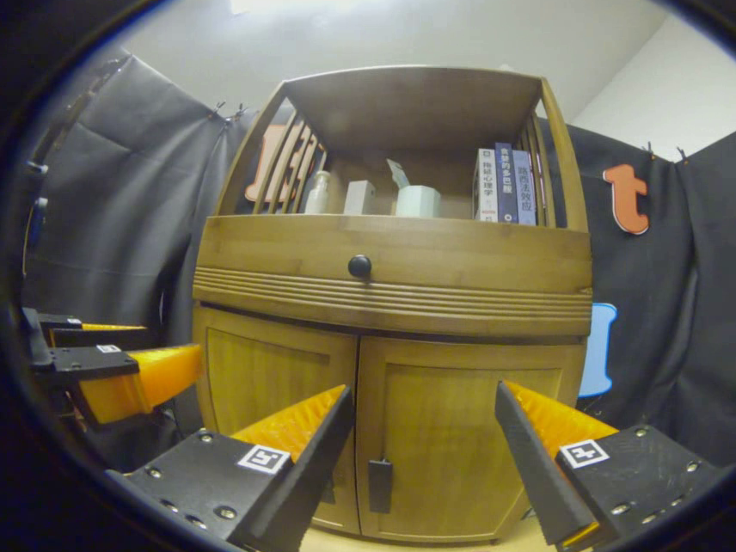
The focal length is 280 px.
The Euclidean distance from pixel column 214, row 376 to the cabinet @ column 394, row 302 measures 315 millimetres.
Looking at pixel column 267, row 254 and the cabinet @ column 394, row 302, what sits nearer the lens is the cabinet @ column 394, row 302.
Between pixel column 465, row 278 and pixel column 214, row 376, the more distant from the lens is pixel column 214, row 376.
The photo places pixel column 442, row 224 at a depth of 290 millimetres.
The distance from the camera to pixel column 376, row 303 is 293 millimetres.
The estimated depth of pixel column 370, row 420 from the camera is 294 millimetres.
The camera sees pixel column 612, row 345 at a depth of 592 millimetres.
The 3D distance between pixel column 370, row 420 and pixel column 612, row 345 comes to 812 millimetres.
